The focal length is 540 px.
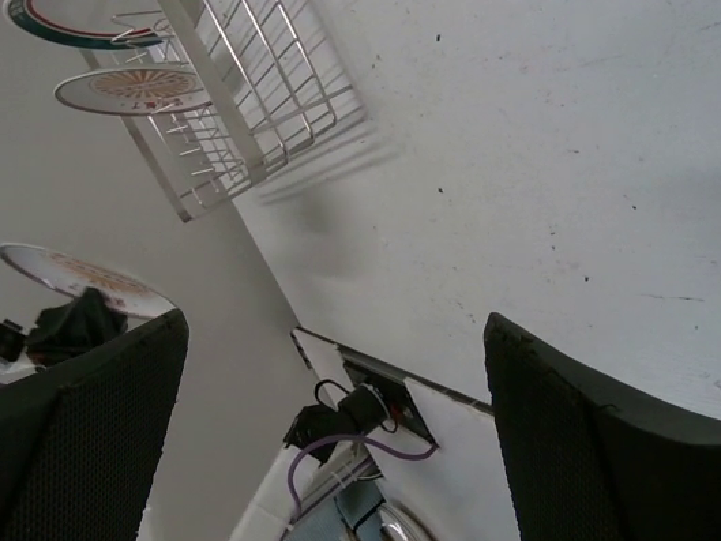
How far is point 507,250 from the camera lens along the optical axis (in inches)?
15.01

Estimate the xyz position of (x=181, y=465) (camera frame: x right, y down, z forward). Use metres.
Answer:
(-0.329, 0.359, 0.983)

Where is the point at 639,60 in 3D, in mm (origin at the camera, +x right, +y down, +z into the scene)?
(124, -93, 234)

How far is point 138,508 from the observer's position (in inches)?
4.58

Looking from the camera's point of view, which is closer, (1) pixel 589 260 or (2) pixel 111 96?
(1) pixel 589 260

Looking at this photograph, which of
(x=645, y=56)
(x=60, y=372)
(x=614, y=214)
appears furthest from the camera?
(x=614, y=214)

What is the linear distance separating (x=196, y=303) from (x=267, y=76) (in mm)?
544

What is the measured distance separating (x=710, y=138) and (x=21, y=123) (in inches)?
36.31

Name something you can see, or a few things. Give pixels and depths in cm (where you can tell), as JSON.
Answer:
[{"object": "orange plate", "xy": [132, 90], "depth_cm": 60.5}, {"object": "held plate", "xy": [78, 278], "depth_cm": 54.1}, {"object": "rack", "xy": [241, 56]}, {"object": "teal plate", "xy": [86, 11], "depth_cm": 56.0}]

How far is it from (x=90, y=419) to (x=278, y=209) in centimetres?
65.1

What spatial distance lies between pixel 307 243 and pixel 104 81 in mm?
304

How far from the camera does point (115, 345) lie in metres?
0.112

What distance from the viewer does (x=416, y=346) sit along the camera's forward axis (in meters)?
0.607

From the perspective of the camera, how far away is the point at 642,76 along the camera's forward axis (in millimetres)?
237

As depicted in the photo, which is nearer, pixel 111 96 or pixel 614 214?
pixel 614 214

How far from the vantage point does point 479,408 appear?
56.0cm

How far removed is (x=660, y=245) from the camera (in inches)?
10.91

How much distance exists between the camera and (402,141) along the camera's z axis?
41.3cm
